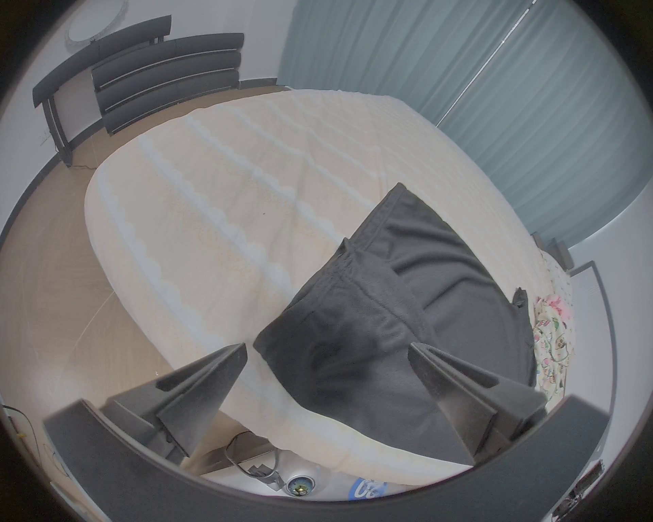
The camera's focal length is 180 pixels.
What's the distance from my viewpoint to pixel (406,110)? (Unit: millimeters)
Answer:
Pixel (406,110) sits about 714 mm away.
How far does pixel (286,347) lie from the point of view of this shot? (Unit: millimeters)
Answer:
I'd say 127 mm.
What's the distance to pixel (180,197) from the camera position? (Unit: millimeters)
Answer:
Roughly 146 mm.
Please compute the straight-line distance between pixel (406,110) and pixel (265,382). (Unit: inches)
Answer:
It comes to 46 in.
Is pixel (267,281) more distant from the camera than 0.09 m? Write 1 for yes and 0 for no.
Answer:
1
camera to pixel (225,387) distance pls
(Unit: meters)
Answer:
0.07 m.
